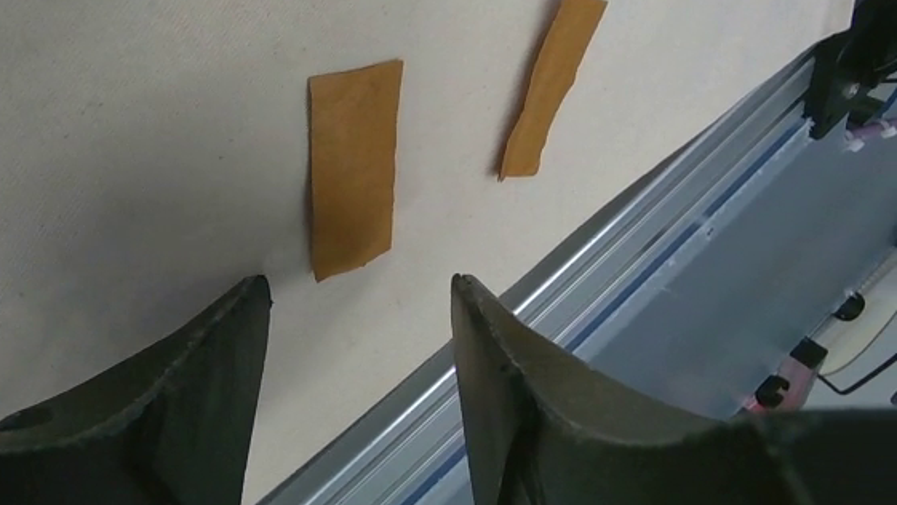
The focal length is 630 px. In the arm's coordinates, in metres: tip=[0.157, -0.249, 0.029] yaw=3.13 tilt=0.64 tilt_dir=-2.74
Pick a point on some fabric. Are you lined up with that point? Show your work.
Fabric: pixel (91, 149)
Spot straight below the gripper: (327, 245)
Offset right in the image ~ -0.046 m
Offset up in the image ~ 0.044 m
Image right, in the arm's axes = (cos(yaw), sin(yaw)) = (cos(3.13), sin(3.13)) = (-1.000, 0.012)
Image up, in the arm's axes = (-sin(yaw), cos(yaw)) = (-0.012, -1.000)
Move = offset right * image right + offset up * image up = -0.046 * (-1.000, 0.012) + 0.044 * (-0.012, -1.000) = (0.045, -0.045) m
New position = tip + move = (0.157, -0.249) + (0.045, -0.045) = (0.202, -0.294) m
Distance to move = sqrt(0.045**2 + (-0.045)**2) = 0.064 m
Lined up (within 0.02 m)? 0.064 >= 0.02, so no
